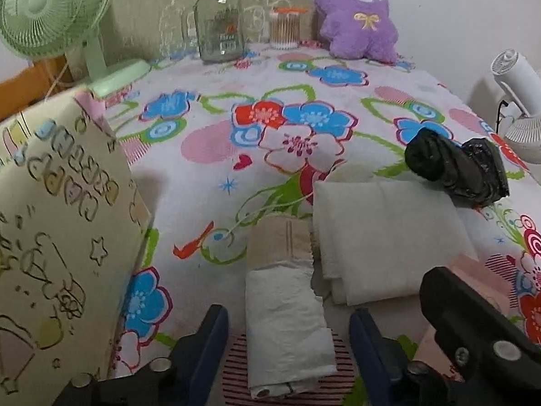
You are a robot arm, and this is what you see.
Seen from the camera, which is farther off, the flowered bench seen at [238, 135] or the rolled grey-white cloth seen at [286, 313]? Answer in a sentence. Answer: Of the flowered bench seen at [238, 135] and the rolled grey-white cloth seen at [286, 313], the one farther from the camera is the flowered bench.
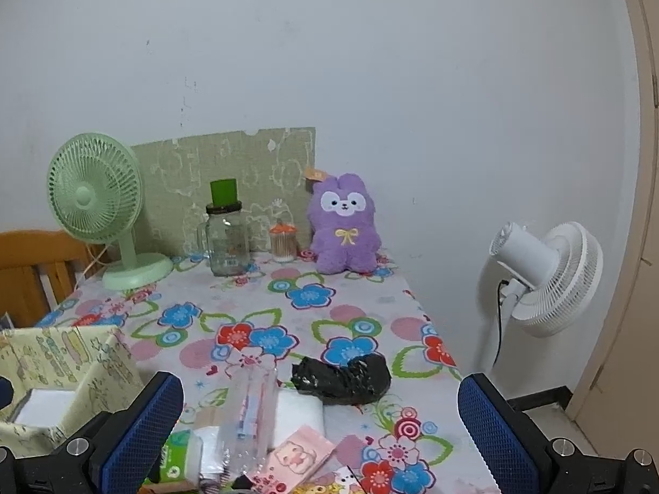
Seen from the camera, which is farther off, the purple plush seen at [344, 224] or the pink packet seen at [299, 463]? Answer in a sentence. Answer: Of the purple plush seen at [344, 224] and the pink packet seen at [299, 463], the one farther from the camera is the purple plush.
